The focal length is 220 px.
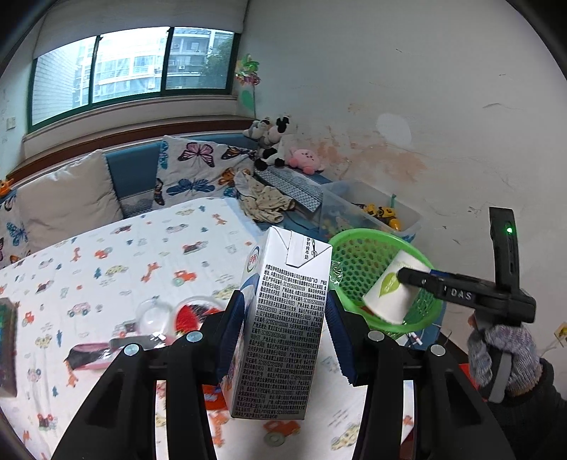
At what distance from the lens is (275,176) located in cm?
129.3

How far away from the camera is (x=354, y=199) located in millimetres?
1134

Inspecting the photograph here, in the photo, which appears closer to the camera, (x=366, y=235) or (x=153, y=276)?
(x=153, y=276)

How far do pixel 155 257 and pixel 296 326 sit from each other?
14.80 inches

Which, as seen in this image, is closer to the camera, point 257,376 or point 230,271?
point 257,376

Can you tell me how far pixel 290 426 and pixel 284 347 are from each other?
0.617 feet

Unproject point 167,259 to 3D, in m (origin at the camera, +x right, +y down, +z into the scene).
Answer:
(-0.223, 0.037, 0.380)

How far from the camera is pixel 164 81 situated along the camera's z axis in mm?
1314

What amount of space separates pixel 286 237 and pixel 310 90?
54.69 inches

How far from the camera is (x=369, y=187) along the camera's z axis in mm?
1056

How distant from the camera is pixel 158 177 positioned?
100.8 cm

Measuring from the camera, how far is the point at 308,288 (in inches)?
4.42

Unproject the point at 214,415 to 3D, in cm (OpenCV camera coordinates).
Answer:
(-8.0, 20.4, 18.5)

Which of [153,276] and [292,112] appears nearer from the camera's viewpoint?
[153,276]

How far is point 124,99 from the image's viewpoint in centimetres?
115.9

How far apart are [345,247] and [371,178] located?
2.402 ft

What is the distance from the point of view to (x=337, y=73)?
94.1cm

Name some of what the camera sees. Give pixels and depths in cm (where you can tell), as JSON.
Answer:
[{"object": "basket", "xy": [354, 244], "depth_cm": 49.3}, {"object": "cartoon-print cloth", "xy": [106, 262], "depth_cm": 33.6}, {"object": "clear plastic lid", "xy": [154, 315]}, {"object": "pink wrapper", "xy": [89, 356]}, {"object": "white milk carton", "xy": [284, 326], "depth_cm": 10.2}, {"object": "cushioned bench", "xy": [135, 170], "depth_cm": 94.2}]
